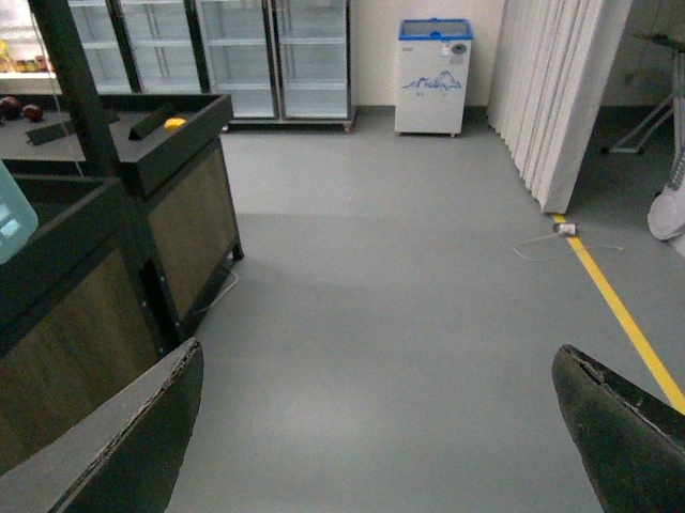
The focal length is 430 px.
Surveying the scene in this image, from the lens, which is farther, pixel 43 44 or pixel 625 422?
pixel 43 44

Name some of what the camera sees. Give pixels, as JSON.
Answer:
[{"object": "small white chest freezer", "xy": [431, 75]}, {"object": "lemon", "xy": [173, 125]}, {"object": "dark display stand", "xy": [183, 161]}, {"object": "white curtain", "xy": [556, 95]}]

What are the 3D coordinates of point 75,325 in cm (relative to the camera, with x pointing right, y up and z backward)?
(-54.7, -13.1, -86.4)

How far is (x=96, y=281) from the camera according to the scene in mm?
926

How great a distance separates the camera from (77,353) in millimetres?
873

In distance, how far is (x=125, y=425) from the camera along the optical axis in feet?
0.23

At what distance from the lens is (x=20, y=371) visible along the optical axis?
742 mm

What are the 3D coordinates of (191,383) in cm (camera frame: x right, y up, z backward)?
(-3.2, -2.6, -9.0)

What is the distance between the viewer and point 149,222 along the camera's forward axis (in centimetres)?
111.6

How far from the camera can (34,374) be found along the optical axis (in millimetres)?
769

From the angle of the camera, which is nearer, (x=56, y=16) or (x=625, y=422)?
(x=625, y=422)

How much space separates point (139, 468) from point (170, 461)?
1.1 cm

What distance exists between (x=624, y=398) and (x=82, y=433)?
0.10m

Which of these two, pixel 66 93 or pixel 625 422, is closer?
pixel 625 422

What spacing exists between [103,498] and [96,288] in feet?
3.27

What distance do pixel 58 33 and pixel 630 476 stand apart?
1.10 meters

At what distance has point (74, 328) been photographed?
0.86 meters

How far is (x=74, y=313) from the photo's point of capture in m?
0.86
